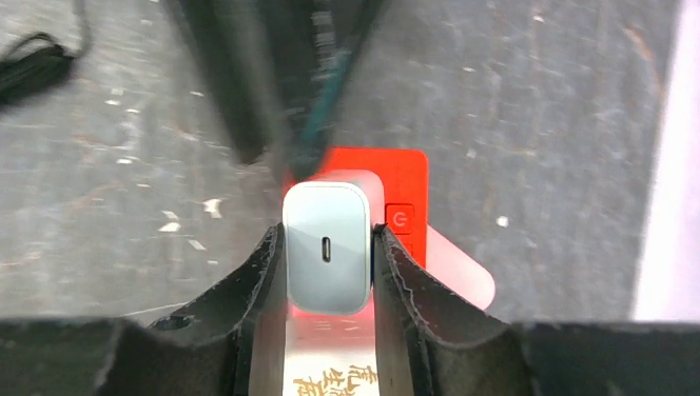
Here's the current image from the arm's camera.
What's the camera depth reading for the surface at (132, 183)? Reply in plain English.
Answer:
The depth of the surface at (132, 183) is 23.8 centimeters.
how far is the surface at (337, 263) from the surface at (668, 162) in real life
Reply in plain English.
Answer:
The surface at (337, 263) lies at a distance from the surface at (668, 162) of about 38.5 centimeters.
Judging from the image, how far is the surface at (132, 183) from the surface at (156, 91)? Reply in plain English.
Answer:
The vector from the surface at (132, 183) to the surface at (156, 91) has a length of 5.2 centimeters.
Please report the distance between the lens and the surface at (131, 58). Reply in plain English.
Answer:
Along the camera's viewing axis, the surface at (131, 58) is 23.6 centimeters out.
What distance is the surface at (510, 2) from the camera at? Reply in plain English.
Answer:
The surface at (510, 2) is at a depth of 33.4 centimeters.
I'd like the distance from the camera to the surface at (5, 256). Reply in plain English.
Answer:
By my estimate, the surface at (5, 256) is 21.6 centimeters from the camera.
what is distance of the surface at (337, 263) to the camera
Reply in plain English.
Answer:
From where the picture was taken, the surface at (337, 263) is about 13.8 centimeters away.
